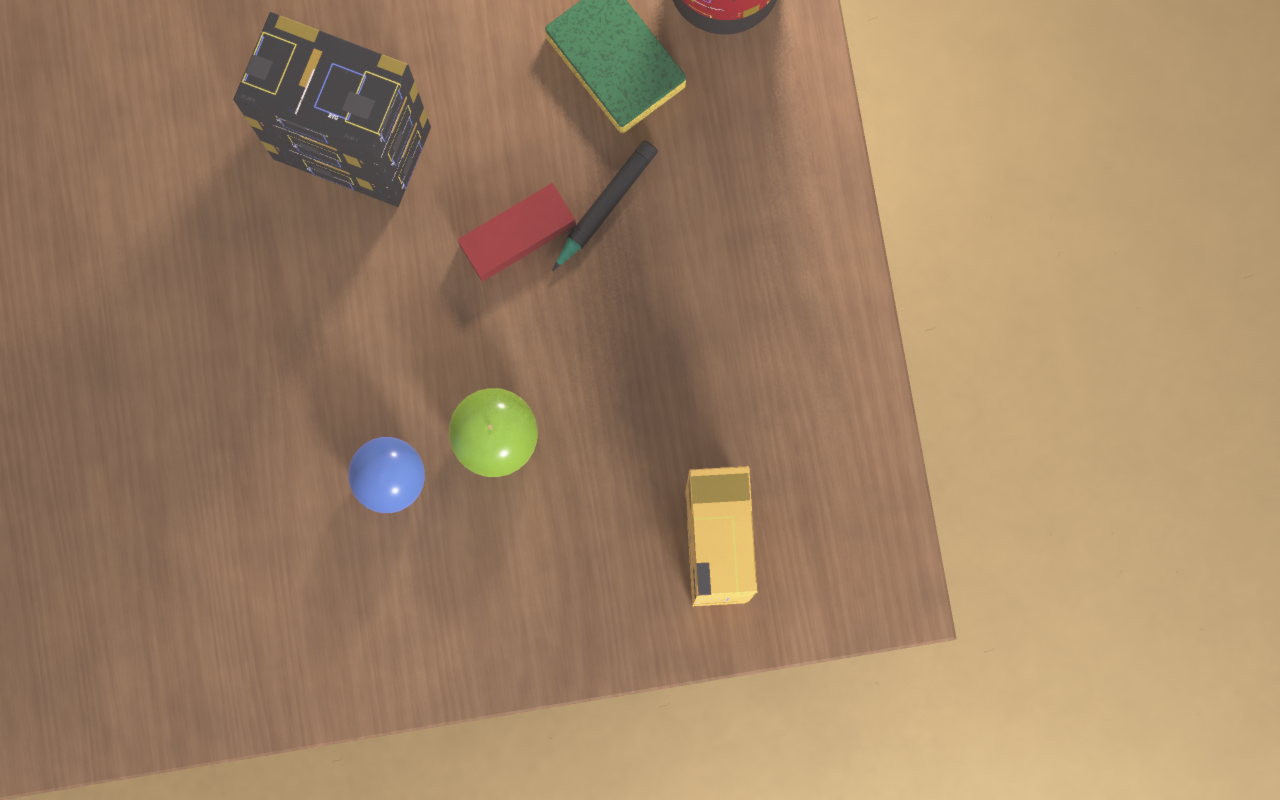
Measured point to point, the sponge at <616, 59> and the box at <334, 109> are 0.26 m apart.
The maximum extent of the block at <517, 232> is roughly 0.08 m.
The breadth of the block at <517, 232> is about 0.04 m.
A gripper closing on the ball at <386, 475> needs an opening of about 0.06 m.
